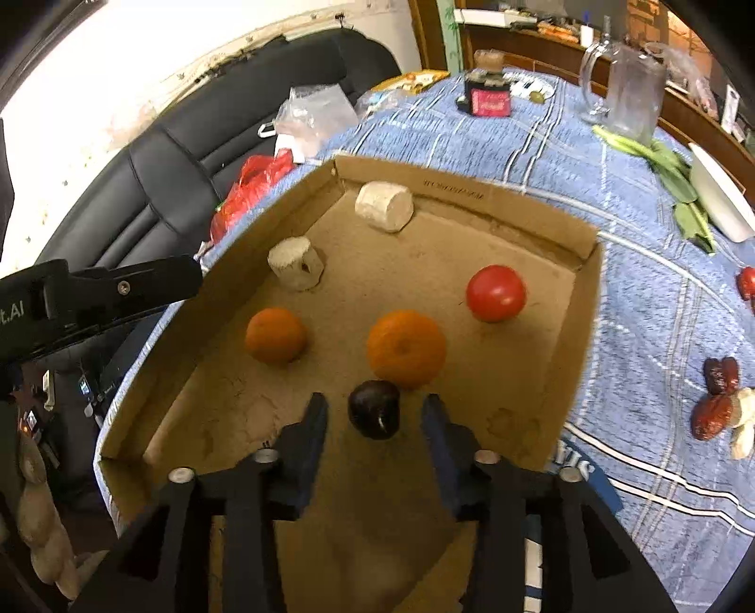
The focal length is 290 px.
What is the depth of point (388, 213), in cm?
17.3
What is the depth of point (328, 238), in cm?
20.5
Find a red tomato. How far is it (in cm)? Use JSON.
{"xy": [494, 293], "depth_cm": 13.3}
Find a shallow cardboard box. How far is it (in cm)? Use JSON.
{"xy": [461, 192], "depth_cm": 16.6}
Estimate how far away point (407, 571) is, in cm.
10.0
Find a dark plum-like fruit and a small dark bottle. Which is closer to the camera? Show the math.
Dark plum-like fruit: at (375, 410), depth ≈ 12.0 cm
Small dark bottle: at (488, 97), depth ≈ 23.2 cm
Comparison: 12.0 < 23.2
Closer to the camera: dark plum-like fruit
